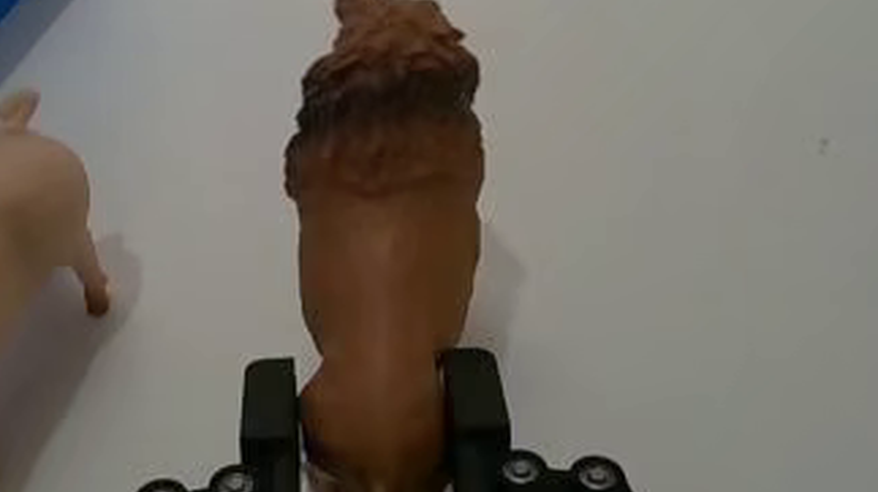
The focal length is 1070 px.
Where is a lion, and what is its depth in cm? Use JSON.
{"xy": [384, 156], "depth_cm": 16.9}
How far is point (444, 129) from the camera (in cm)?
17.2
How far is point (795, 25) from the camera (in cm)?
26.1
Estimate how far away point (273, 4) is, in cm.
28.8
